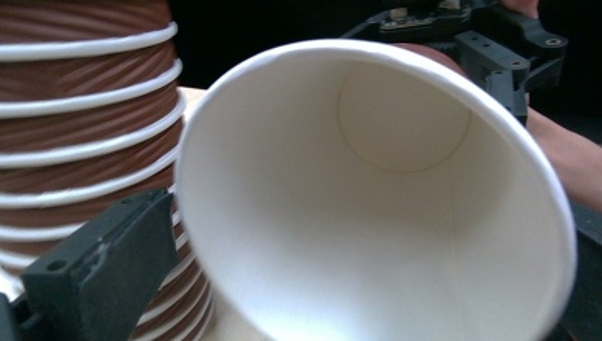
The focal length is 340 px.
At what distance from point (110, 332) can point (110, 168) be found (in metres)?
0.066

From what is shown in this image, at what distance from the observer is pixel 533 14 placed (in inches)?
6.41

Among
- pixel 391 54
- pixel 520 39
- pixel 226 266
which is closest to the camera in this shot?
pixel 391 54

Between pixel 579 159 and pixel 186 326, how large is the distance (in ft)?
0.911

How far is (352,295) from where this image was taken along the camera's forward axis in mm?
106

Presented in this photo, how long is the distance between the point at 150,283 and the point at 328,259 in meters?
0.060

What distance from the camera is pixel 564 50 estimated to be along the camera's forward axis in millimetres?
140

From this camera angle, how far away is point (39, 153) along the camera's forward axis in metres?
0.102

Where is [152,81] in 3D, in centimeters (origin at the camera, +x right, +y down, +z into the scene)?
(-5.2, -3.2, 11.8)

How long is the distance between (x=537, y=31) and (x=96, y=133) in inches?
7.26

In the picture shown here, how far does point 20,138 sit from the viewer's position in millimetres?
99

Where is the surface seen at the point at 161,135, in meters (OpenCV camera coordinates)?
(-0.054, -0.014, 0.130)

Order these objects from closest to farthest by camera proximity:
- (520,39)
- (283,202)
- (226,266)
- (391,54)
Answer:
(391,54) → (226,266) → (283,202) → (520,39)

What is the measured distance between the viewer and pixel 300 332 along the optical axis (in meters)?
0.097

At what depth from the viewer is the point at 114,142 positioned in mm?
112

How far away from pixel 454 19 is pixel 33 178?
0.648ft

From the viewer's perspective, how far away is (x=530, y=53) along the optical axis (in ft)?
0.488

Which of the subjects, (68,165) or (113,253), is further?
(68,165)

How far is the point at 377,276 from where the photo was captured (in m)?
0.110

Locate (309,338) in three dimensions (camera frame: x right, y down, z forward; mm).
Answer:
(2, 49, 96)

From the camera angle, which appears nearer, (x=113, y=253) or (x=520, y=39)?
(x=113, y=253)

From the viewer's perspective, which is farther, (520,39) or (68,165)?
(520,39)

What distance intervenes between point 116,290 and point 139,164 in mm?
66
